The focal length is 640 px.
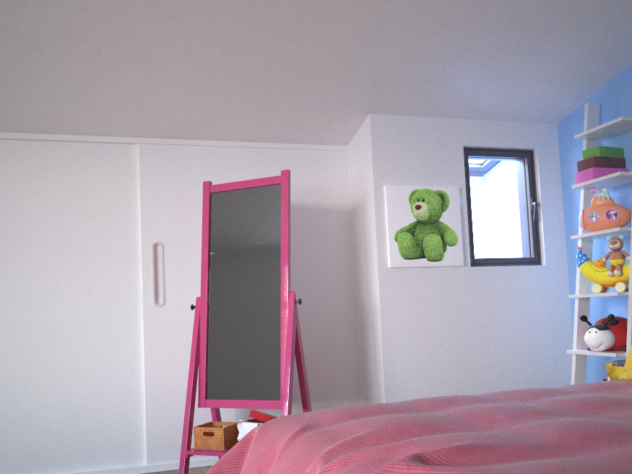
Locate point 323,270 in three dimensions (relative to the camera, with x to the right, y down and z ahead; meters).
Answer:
(0.05, 0.19, 3.68)

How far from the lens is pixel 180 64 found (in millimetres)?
2889

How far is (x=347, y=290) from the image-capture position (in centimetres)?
371

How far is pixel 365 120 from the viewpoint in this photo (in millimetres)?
3550

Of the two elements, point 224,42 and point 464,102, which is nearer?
point 224,42

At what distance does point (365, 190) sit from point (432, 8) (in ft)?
3.63

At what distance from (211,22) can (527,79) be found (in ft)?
5.46

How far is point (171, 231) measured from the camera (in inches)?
136

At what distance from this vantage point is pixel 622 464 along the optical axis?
1227 millimetres

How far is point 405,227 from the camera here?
11.3ft

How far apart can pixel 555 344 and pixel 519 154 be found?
1.13 meters

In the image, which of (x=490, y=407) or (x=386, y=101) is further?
(x=386, y=101)

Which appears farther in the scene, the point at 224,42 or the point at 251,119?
the point at 251,119

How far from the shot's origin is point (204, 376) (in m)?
3.10

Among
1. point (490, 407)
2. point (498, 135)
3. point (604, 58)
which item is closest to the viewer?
point (490, 407)

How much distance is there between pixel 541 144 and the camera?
3803 millimetres

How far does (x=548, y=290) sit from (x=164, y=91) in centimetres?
238

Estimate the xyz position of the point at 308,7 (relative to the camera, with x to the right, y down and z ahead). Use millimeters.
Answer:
(-29, -927, 2630)

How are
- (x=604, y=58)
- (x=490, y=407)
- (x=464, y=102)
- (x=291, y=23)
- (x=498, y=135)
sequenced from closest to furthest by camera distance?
(x=490, y=407)
(x=291, y=23)
(x=604, y=58)
(x=464, y=102)
(x=498, y=135)

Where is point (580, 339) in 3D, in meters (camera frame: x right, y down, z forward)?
(1.37, 0.53, 3.29)

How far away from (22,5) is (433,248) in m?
2.23

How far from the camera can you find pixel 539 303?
367cm

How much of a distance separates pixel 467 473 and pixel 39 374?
8.51ft
